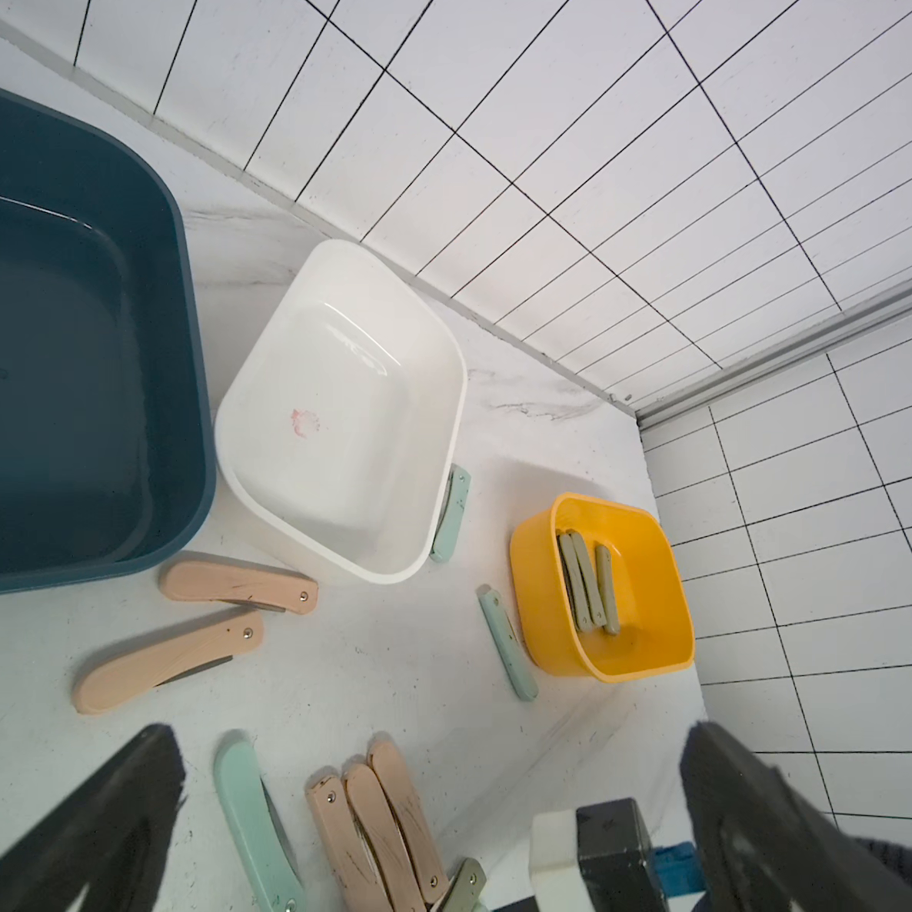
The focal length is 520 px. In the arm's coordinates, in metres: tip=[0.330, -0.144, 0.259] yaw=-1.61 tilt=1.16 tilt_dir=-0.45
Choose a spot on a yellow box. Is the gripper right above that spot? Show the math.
Yellow box: at (523, 580)
Spot straight below the gripper: (80, 768)
Gap right in the picture ~ 0.320 m
Gap up in the picture ~ 0.147 m
Picture right, in the arm's axes = (cos(yaw), sin(yaw)) = (cos(-1.61), sin(-1.61)) = (-0.039, -0.999)
Picture up, in the arm's axes = (-sin(yaw), cos(yaw)) = (0.999, -0.039)
Move = gap right * picture right + gap up * picture up = 0.320 * (-0.039, -0.999) + 0.147 * (0.999, -0.039) = (0.134, -0.325) m
Goal = tip + move = (0.330, -0.144) + (0.134, -0.325) = (0.464, -0.469) m
Length of the move = sqrt(0.134**2 + (-0.325)**2) = 0.352 m
Lined up (within 0.02 m)? 0.352 >= 0.02, so no
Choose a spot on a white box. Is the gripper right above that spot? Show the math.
White box: at (446, 372)
Spot straight below the gripper: (80, 768)
Gap right in the picture ~ 0.193 m
Gap up in the picture ~ 0.291 m
Picture right, in the arm's axes = (cos(yaw), sin(yaw)) = (cos(-1.61), sin(-1.61)) = (-0.039, -0.999)
Picture up, in the arm's axes = (-sin(yaw), cos(yaw)) = (0.999, -0.039)
Move = gap right * picture right + gap up * picture up = 0.193 * (-0.039, -0.999) + 0.291 * (0.999, -0.039) = (0.283, -0.204) m
Goal = tip + move = (0.330, -0.144) + (0.283, -0.204) = (0.613, -0.348) m
Length of the move = sqrt(0.283**2 + (-0.204)**2) = 0.349 m
Lined up (within 0.02 m)? 0.349 >= 0.02, so no
